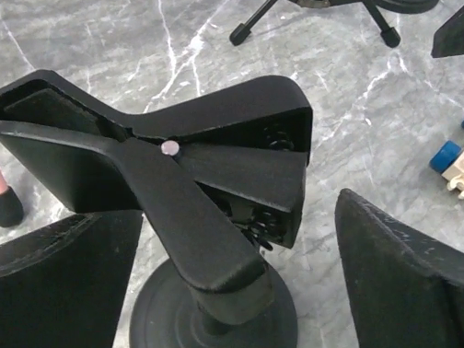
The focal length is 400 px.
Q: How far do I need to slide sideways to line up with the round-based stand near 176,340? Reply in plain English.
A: My estimate is 4.3 cm left.
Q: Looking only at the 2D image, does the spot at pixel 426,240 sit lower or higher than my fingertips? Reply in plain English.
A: The spot at pixel 426,240 is lower in the 2D image.
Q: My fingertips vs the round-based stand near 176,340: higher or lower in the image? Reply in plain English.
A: The fingertips are higher in the image.
